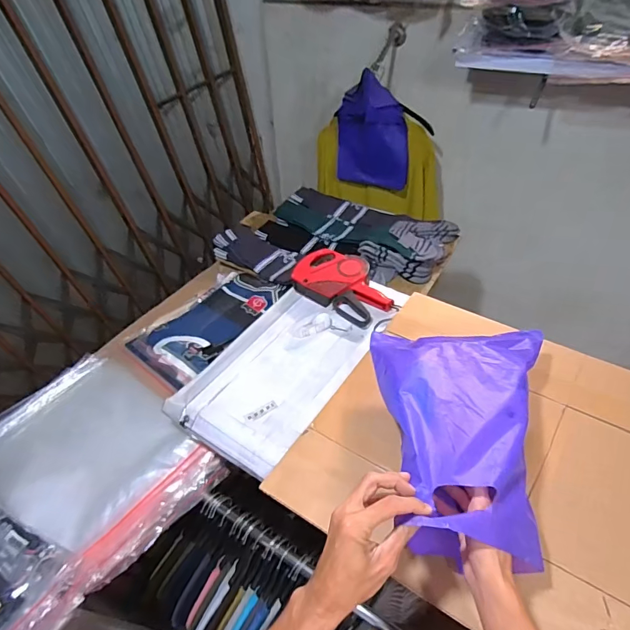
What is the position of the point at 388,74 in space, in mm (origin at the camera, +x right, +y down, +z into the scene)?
(292, -870, 1654)

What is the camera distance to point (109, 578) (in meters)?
0.66

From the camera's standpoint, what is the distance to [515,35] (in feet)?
3.69

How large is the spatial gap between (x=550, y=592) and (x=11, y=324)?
75.09 inches

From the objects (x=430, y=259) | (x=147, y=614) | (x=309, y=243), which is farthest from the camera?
(x=309, y=243)

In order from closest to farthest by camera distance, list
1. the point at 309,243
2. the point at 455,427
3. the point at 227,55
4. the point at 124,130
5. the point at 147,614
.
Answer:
the point at 455,427 < the point at 147,614 < the point at 309,243 < the point at 124,130 < the point at 227,55

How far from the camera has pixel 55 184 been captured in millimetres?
1677

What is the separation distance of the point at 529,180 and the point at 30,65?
170.4 cm

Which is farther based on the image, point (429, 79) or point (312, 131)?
point (312, 131)

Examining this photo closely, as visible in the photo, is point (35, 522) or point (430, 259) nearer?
point (35, 522)

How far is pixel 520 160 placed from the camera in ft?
5.06

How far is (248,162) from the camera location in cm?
223.3

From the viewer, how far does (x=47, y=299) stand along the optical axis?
1782 mm

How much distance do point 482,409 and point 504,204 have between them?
1.38 metres

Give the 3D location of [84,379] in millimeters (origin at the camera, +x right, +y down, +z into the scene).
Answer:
(-515, 158, 1019)

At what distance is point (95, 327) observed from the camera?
194.5cm

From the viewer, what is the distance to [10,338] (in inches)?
67.90

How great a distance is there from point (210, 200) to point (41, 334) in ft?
3.03

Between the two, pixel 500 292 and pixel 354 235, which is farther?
pixel 500 292

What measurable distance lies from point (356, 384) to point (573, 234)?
1.35 metres

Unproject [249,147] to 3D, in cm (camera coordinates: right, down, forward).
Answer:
(-28.7, -78.6, 221.1)

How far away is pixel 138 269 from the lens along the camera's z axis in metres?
1.98

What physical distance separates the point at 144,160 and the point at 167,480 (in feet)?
4.91
